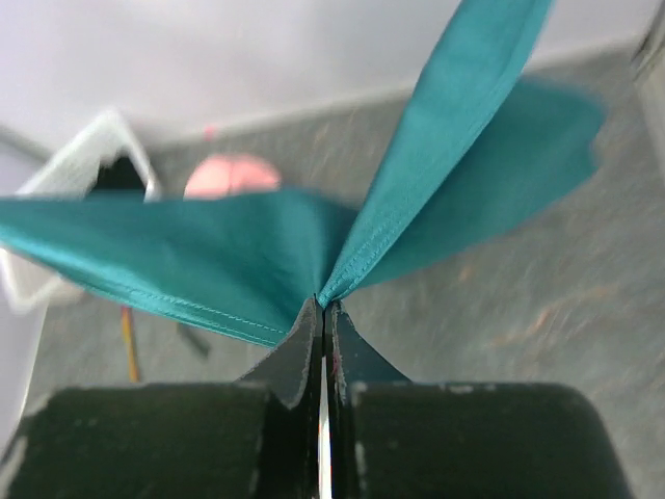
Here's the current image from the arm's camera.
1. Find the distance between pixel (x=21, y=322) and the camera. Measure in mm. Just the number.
854
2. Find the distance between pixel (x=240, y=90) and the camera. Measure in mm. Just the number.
736
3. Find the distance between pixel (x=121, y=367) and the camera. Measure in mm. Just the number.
729
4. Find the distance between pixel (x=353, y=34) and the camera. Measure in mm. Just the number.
614
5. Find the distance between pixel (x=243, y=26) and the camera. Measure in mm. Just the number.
604
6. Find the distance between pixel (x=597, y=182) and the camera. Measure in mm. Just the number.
551
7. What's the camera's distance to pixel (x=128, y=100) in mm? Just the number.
763
